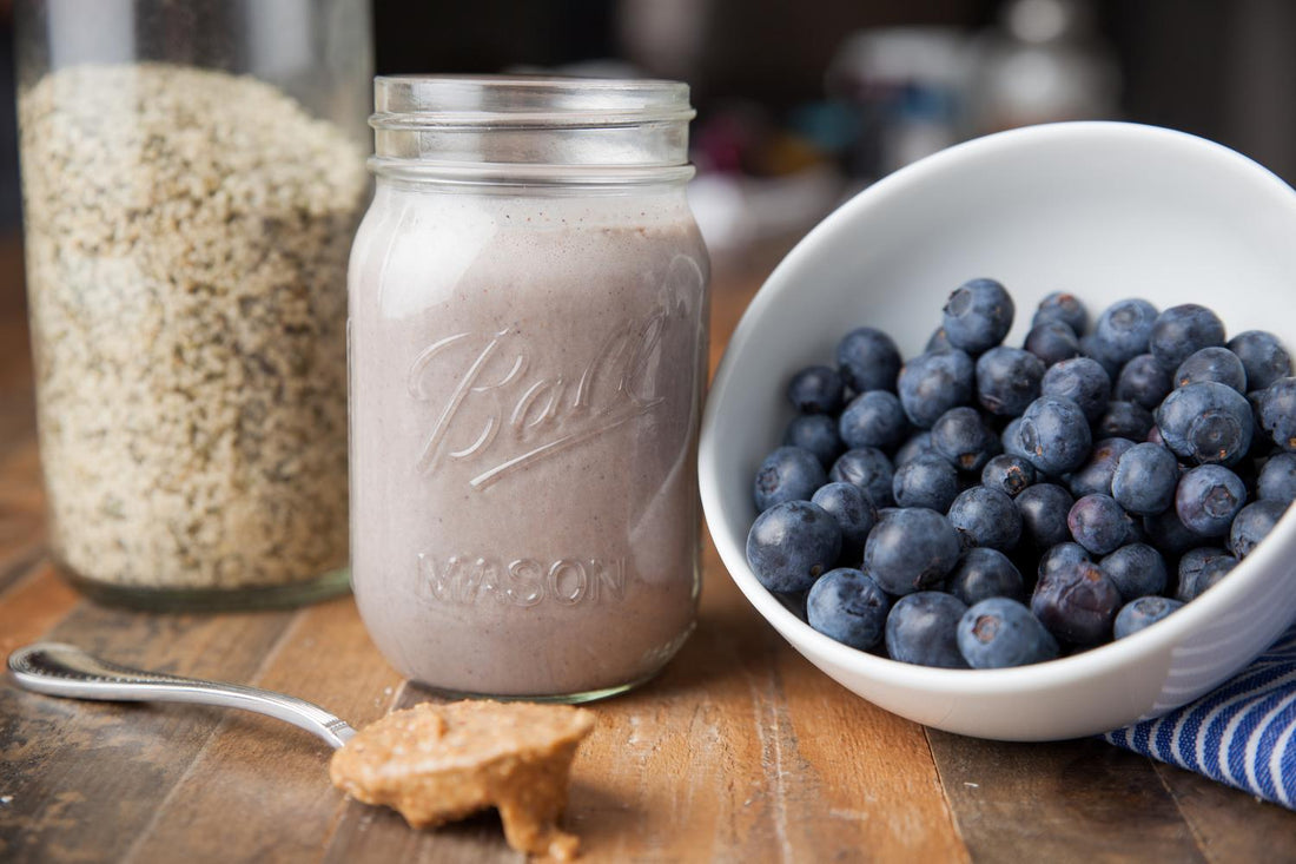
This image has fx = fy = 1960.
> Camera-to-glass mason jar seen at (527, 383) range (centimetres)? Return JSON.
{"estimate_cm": 40.6}
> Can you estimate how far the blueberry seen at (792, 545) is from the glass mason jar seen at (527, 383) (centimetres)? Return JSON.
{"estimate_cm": 6.4}
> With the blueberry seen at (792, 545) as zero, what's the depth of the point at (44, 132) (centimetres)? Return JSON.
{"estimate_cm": 6.8}
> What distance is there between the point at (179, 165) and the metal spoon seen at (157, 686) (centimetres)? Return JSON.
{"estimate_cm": 12.5}
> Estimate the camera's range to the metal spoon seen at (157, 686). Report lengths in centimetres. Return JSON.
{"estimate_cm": 41.6}
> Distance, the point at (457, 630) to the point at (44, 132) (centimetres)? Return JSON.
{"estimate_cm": 16.3}
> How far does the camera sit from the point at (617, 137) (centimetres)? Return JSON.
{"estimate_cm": 41.3}
